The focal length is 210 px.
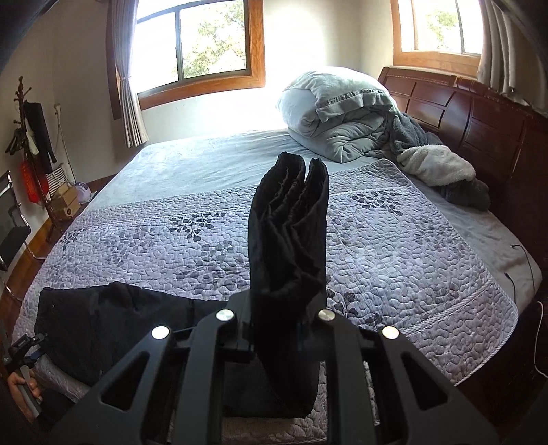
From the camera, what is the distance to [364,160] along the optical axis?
0.909 metres

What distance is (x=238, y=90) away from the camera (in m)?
1.718

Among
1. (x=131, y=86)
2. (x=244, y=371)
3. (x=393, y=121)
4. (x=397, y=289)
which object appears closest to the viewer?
(x=244, y=371)

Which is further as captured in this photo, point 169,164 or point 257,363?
point 169,164

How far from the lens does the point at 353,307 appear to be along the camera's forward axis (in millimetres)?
356

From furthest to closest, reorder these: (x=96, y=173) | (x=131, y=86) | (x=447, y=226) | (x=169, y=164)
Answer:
(x=96, y=173)
(x=131, y=86)
(x=169, y=164)
(x=447, y=226)

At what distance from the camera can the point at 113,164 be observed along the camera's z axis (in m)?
1.888

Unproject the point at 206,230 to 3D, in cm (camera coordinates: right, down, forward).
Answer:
(-19.5, 1.4, 58.1)

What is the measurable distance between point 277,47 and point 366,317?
2.223 metres

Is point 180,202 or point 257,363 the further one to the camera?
point 180,202

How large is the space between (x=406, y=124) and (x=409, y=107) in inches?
18.31

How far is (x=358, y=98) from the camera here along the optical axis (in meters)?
0.800

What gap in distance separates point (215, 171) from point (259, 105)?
1291mm

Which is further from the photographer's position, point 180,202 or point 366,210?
point 180,202

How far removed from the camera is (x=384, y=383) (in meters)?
0.048

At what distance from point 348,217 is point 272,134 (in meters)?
0.981

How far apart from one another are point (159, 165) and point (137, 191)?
0.302 meters

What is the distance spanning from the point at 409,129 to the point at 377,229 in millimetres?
694

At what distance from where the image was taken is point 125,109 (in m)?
1.447

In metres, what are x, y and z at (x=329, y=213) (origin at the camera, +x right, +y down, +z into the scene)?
(0.159, -0.034, 0.600)

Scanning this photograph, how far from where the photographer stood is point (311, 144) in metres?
1.014

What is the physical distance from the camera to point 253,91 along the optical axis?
1745mm

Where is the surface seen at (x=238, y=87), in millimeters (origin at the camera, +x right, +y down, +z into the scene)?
(-346, -1324, 1704)

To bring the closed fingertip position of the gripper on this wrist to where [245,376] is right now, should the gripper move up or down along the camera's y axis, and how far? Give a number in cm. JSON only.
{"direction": "down", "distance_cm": 19.9}

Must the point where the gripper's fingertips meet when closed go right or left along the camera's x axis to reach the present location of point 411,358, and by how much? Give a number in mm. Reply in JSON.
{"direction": "right", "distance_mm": 46}

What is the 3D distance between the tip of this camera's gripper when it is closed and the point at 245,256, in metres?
0.364

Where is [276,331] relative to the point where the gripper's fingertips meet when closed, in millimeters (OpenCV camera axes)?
(0, 10, -45)
